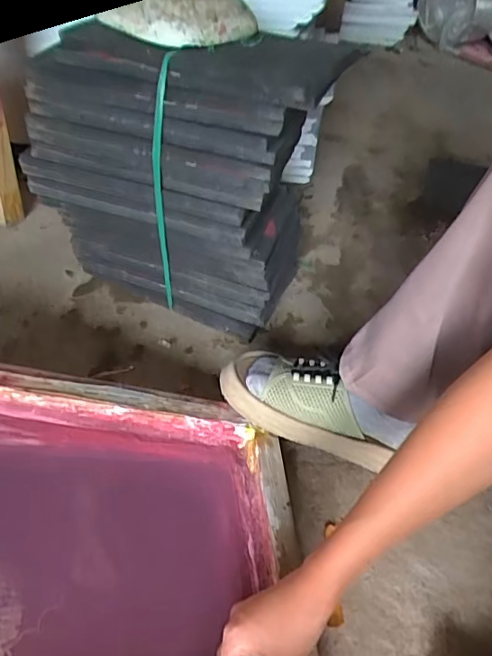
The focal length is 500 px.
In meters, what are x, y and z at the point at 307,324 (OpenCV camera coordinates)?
(0.090, -0.005, 0.733)

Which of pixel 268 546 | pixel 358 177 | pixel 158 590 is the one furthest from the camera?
pixel 358 177

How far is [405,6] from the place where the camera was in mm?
1901

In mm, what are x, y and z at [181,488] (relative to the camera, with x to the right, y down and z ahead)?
(-64, 161, 502)

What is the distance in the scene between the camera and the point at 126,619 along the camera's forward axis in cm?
39.6

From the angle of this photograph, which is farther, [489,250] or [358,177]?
[358,177]

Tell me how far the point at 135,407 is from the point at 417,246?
60.3 centimetres

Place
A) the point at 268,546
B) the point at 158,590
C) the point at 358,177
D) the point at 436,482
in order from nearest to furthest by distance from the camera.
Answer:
the point at 436,482 < the point at 158,590 < the point at 268,546 < the point at 358,177

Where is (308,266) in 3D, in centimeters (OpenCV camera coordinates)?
(10.3, -10.1, 82.3)

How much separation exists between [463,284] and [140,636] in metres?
0.37

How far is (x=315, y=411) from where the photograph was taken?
0.53 m

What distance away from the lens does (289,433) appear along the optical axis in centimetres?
54.6

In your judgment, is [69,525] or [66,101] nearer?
[69,525]

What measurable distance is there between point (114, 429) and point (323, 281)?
0.43 meters

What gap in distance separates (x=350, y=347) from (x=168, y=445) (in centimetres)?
21.5

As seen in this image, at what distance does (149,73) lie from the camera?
1.722 feet

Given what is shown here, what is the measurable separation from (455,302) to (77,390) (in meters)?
0.35

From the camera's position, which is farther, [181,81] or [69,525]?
[181,81]

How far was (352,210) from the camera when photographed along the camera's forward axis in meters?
0.94

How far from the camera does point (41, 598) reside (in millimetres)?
384

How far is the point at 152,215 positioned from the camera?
60.1 cm

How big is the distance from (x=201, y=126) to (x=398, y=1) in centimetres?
178.1

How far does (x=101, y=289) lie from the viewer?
72.3 centimetres
